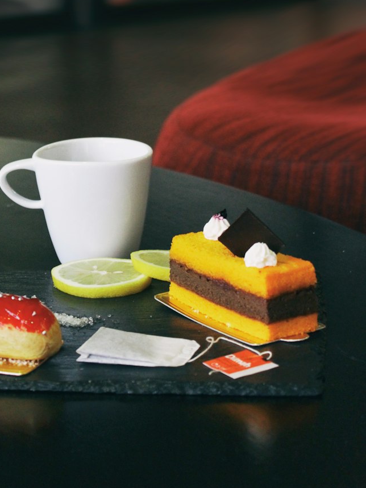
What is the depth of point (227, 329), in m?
1.207
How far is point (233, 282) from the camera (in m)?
1.195
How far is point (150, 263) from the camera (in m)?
1.282
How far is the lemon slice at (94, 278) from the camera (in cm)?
127.5
